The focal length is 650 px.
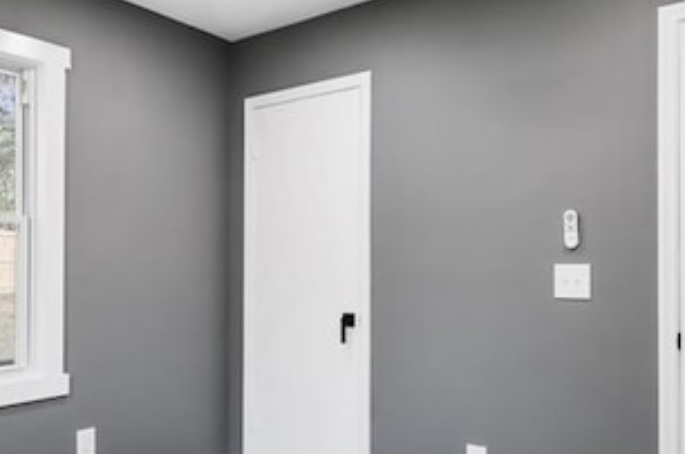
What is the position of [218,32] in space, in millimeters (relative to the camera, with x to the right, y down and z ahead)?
(-721, -1097, 3914)

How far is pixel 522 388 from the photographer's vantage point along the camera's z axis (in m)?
2.81

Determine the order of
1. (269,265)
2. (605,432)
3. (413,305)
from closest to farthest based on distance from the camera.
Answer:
(605,432) < (413,305) < (269,265)

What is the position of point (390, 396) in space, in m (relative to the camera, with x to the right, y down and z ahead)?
(0.24, 0.86, 3.21)

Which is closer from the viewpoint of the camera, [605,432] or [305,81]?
[605,432]

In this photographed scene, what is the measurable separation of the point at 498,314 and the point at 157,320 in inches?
70.7

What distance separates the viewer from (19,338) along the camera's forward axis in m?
2.97

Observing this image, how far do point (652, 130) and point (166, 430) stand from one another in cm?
275

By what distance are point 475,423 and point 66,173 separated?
225 cm

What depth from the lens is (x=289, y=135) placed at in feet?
12.2

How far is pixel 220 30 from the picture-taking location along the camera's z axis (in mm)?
3877

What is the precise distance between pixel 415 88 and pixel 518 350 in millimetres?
1345

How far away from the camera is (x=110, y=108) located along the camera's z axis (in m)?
3.36

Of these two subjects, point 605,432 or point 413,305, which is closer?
point 605,432

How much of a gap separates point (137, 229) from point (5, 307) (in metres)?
0.77

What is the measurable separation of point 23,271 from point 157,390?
3.10ft

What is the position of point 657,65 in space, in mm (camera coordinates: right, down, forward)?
(1199, -599, 2634)

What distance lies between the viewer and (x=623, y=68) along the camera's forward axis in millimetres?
2711

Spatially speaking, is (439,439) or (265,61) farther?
(265,61)

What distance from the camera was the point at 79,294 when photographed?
123 inches

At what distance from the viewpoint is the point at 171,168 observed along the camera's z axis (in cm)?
364

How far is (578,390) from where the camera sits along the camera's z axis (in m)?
2.66

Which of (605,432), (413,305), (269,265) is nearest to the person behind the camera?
(605,432)
